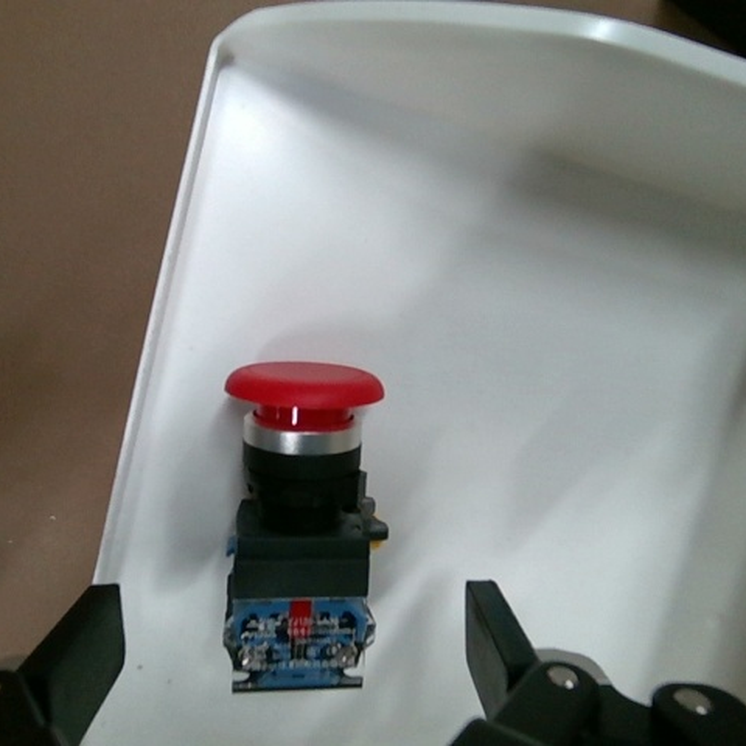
Q1. What's the left-right and up-down distance between where the gripper is pointing and the button @ (300, 521)?
Options: right 0.002 metres, up 0.023 metres | right 0.002 metres, down 0.023 metres
A1. right 0.002 metres, up 0.023 metres

